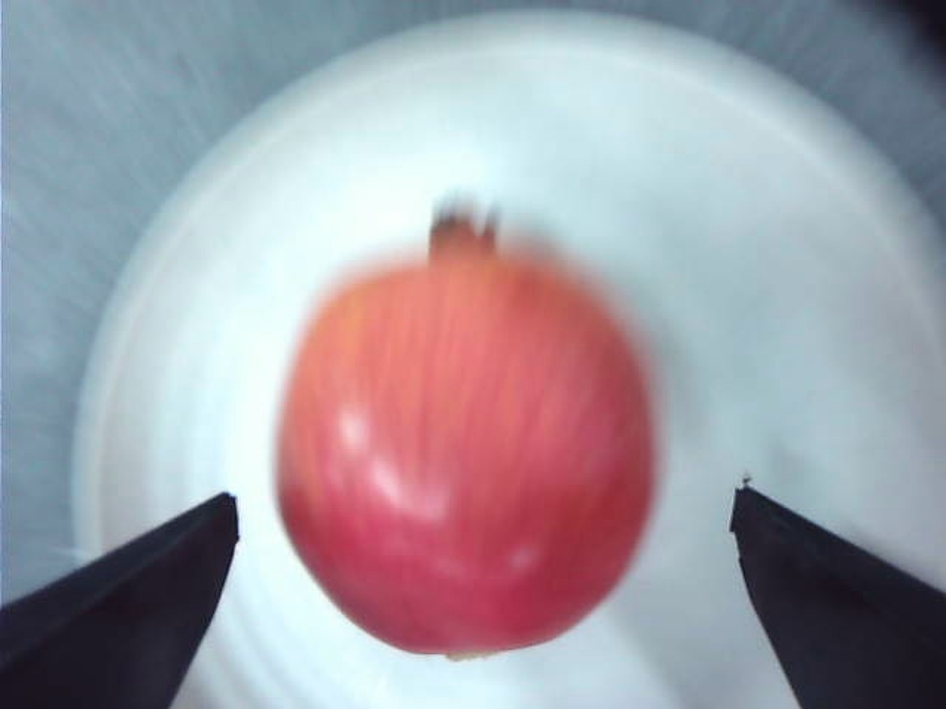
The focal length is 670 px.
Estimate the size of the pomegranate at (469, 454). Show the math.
Real span: about 7.6 cm
Edges: (336, 296), (596, 604)
Apparent span = sqrt((596 - 336)^2 + (604 - 296)^2) = 403 px
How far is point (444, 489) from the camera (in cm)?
11.2
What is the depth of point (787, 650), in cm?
9.9
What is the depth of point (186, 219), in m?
0.199
